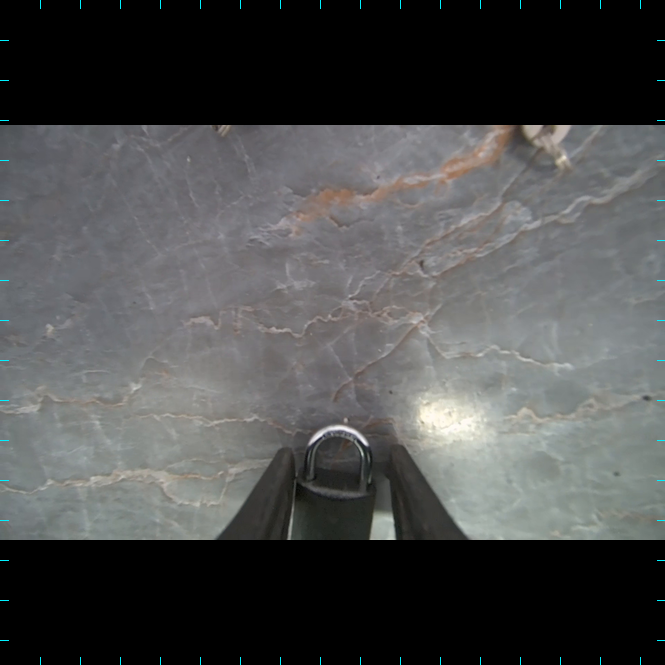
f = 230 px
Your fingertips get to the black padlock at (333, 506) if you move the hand zero centimetres left, one centimetre down and one centimetre back.
